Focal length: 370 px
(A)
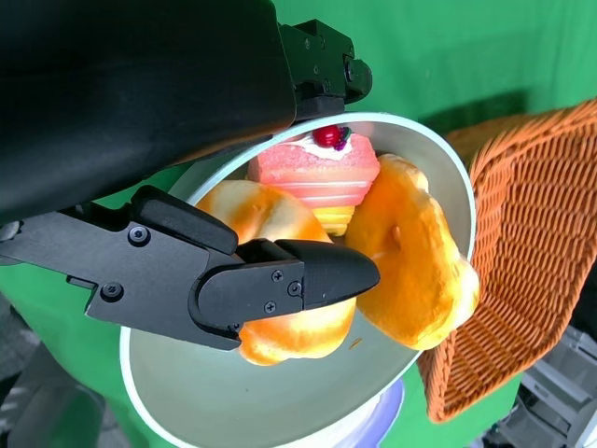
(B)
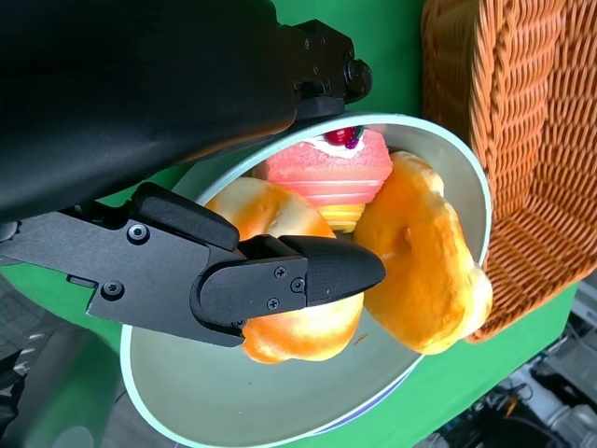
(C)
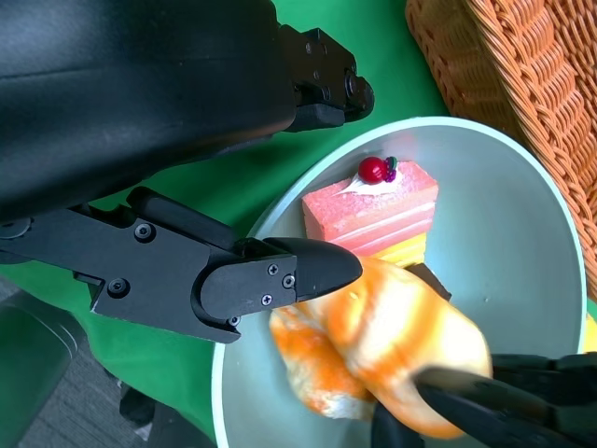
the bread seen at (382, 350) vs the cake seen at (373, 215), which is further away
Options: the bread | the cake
the cake

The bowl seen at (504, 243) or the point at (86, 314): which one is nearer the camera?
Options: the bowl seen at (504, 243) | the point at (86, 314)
the point at (86, 314)

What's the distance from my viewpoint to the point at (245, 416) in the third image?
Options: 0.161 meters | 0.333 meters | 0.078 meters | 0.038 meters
0.161 meters

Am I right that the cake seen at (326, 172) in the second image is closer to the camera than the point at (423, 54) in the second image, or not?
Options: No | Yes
Yes

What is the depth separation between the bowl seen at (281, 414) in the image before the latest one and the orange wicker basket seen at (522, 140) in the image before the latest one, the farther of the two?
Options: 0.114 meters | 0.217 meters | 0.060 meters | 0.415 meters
0.060 meters

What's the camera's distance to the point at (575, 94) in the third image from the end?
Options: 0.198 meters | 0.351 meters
0.351 meters

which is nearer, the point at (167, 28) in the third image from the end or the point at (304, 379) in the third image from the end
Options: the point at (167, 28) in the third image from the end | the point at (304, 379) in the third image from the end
the point at (167, 28) in the third image from the end

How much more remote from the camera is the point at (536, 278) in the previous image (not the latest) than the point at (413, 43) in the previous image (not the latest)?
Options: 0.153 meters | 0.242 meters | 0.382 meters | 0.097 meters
0.097 meters

